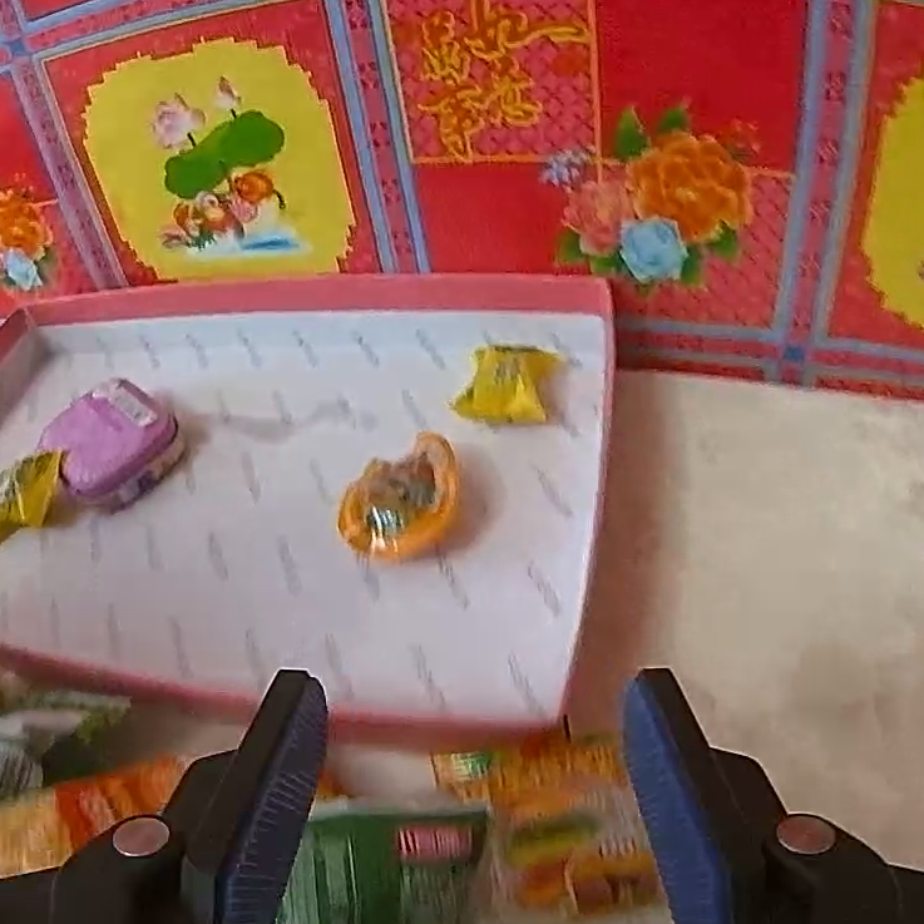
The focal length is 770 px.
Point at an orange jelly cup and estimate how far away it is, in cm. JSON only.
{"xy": [400, 502], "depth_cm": 22.4}
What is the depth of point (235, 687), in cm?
20.7
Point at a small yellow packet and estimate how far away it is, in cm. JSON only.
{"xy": [502, 385], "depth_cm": 25.3}
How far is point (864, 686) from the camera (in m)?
0.184
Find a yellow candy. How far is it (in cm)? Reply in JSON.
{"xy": [19, 498], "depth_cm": 24.2}
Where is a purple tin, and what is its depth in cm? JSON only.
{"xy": [113, 438], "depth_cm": 25.8}
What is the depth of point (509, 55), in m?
0.209
